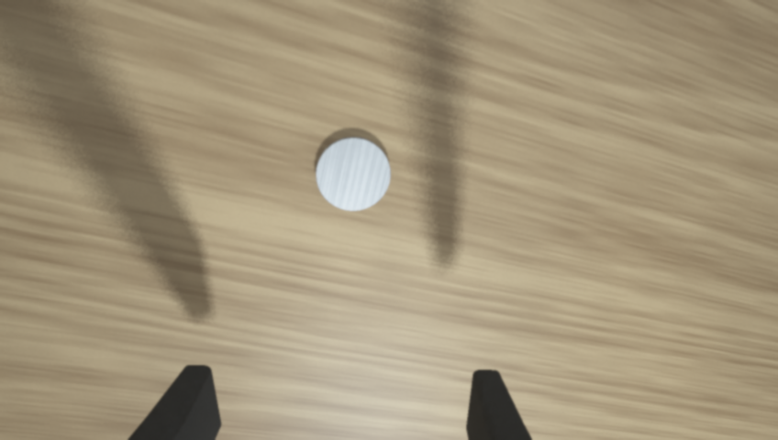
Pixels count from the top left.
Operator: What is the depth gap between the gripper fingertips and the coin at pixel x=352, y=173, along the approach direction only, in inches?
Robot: 1.1 inches
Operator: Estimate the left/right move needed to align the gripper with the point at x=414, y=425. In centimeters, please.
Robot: right by 2.0 centimeters
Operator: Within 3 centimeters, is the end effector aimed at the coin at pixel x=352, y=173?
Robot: no
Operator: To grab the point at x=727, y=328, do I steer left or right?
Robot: right
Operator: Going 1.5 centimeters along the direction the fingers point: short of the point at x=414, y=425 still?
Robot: yes
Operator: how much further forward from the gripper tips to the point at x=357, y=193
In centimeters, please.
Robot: 2.7 centimeters
